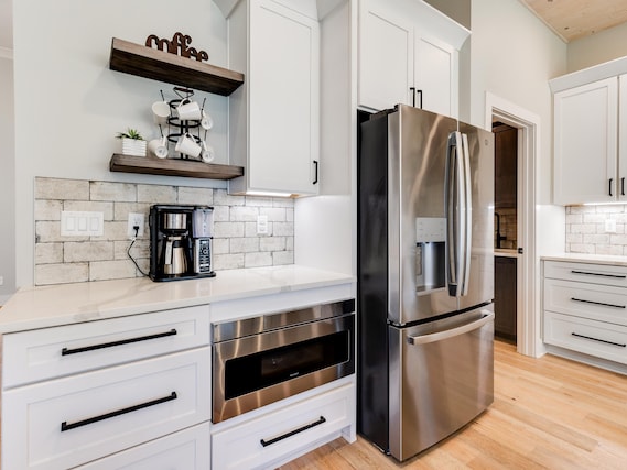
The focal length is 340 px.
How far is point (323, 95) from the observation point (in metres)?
1.99

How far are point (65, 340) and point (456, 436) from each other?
77.1 inches

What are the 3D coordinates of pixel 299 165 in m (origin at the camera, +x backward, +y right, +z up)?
(-1.91, -0.08, 0.39)

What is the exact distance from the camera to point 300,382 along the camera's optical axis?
1.61 metres

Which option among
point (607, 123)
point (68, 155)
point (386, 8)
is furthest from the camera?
point (607, 123)

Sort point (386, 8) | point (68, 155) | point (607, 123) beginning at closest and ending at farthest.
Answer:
1. point (68, 155)
2. point (386, 8)
3. point (607, 123)

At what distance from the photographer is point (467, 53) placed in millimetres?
2399

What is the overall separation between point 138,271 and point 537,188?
10.6 feet

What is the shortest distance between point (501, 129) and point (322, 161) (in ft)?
9.11

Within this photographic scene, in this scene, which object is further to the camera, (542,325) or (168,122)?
(542,325)

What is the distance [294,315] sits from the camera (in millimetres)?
1580

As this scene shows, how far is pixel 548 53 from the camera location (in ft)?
10.4

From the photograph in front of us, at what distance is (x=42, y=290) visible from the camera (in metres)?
1.46

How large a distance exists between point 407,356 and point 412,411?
29 centimetres

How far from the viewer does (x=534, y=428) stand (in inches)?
76.8

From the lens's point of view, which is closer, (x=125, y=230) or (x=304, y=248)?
(x=125, y=230)

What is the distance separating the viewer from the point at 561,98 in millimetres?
3182

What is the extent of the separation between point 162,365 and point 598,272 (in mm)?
3239

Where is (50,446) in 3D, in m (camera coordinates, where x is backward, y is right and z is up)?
(-1.06, -0.82, -0.66)

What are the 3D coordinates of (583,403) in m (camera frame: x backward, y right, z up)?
(-2.24, 1.81, -1.13)

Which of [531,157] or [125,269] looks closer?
[125,269]

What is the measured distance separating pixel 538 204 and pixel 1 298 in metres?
6.53

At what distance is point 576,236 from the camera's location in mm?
3332
